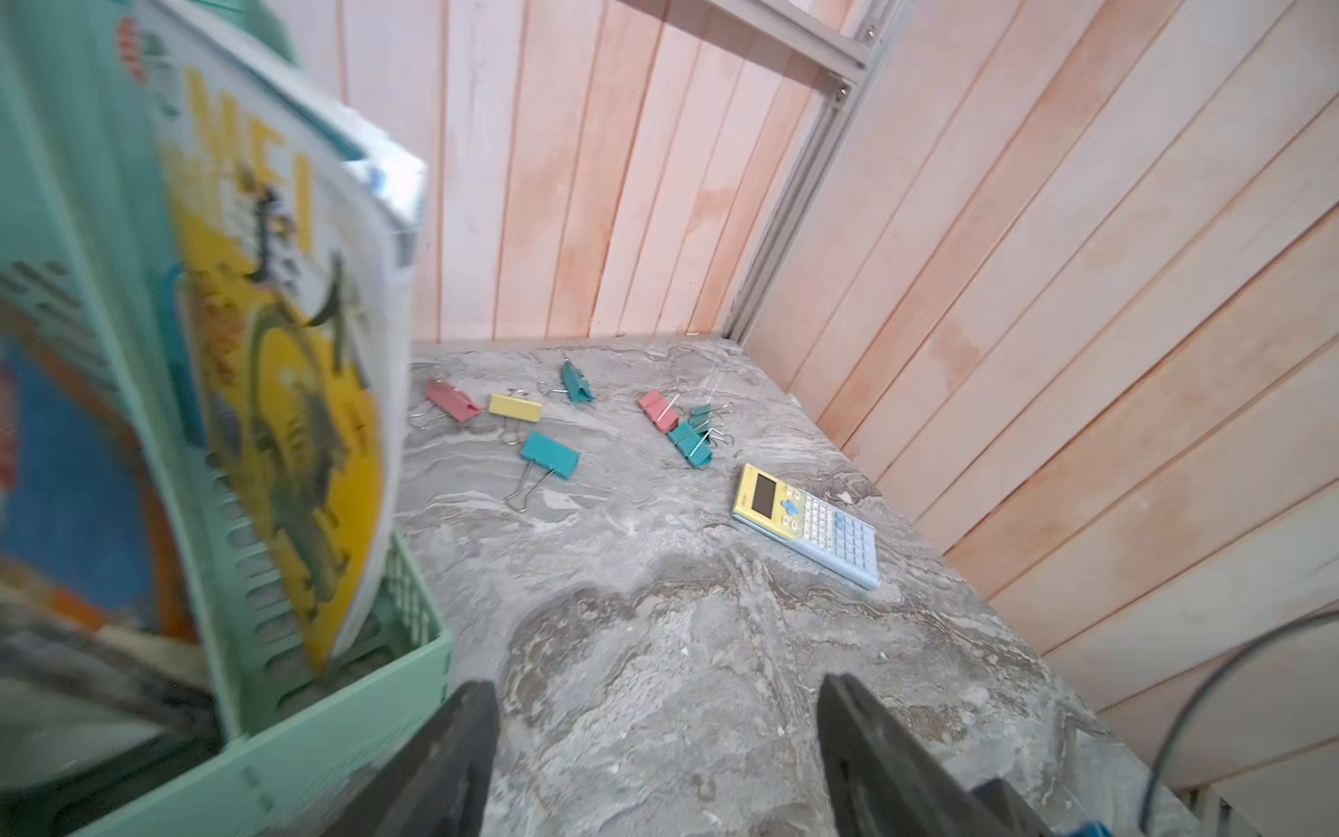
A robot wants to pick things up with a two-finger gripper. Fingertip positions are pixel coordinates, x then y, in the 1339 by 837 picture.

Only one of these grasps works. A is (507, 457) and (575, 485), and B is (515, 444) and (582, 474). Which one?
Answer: B

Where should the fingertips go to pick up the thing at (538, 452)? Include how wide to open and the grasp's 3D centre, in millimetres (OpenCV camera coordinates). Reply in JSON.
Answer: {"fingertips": [[510, 442], [588, 474]], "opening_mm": 78, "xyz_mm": [-102, 27, 443]}

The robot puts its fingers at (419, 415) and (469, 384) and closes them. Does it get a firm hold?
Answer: Yes

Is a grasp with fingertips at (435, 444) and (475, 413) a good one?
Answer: No

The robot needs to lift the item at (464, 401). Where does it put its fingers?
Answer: [[430, 416], [467, 389]]

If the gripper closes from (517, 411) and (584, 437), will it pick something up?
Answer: No

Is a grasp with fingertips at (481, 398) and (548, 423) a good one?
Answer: Yes

